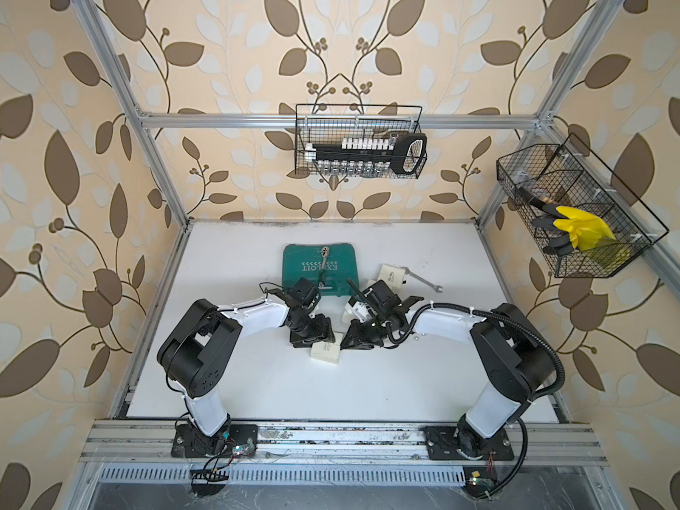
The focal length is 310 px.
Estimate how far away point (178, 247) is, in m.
1.214
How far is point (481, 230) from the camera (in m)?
1.262
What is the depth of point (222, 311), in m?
0.522
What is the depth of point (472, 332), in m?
0.501
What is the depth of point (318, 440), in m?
0.761
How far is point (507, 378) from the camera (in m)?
0.475
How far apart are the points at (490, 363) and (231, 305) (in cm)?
43.3
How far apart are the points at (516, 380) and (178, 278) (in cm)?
98.4
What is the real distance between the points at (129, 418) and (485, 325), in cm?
86.4
